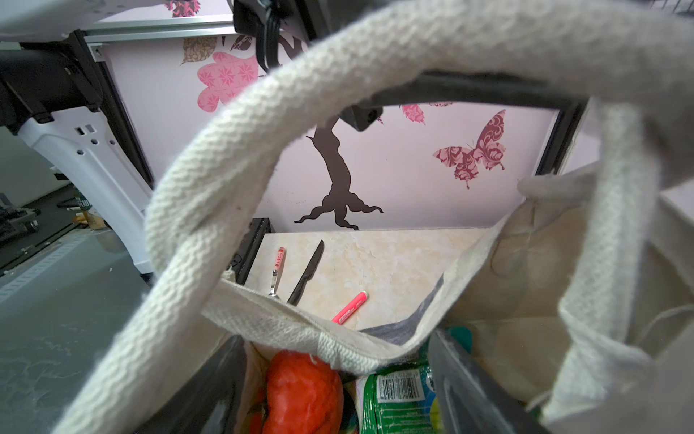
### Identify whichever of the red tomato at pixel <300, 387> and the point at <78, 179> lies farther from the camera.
The point at <78, 179> is farther.

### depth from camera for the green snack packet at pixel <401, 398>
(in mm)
196 millimetres.

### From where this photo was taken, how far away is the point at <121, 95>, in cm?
About 54.7 centimetres.

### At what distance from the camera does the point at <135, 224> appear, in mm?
About 296 millimetres.

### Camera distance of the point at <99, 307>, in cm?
Roughly 45.9 centimetres from the viewpoint.

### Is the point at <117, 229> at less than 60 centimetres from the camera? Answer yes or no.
yes

